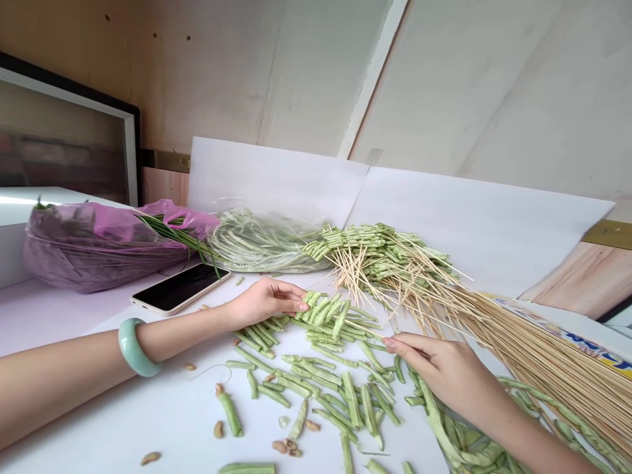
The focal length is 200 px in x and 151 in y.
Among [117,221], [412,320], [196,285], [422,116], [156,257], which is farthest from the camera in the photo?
[422,116]

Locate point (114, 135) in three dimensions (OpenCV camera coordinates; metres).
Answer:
(-0.562, -0.379, 0.470)

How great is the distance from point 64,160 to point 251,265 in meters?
0.608

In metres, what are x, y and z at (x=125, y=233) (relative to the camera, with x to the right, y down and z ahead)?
(-0.283, -0.006, 0.258)

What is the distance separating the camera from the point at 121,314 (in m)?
0.240

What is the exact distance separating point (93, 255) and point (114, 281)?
83mm

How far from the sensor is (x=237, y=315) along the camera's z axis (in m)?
0.231

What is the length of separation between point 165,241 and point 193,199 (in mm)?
368

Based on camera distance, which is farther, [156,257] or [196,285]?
[196,285]

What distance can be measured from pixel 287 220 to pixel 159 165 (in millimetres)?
542

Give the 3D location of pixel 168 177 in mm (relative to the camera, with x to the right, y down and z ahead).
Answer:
(-488, -265, 594)

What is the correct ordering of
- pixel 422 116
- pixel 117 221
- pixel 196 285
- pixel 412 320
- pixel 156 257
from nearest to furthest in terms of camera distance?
pixel 117 221 < pixel 156 257 < pixel 412 320 < pixel 196 285 < pixel 422 116

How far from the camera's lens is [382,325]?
37.7cm

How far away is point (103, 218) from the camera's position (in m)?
0.210

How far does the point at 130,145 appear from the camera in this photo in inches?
19.78

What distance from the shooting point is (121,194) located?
0.551 m

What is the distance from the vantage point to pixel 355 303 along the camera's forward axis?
0.410 meters

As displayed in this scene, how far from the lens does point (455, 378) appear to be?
226mm

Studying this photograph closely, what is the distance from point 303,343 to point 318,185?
1.614 ft

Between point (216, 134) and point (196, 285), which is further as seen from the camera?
point (216, 134)

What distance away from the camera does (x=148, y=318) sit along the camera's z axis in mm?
244

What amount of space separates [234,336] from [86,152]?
72.9 centimetres

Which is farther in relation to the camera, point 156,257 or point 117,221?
point 156,257
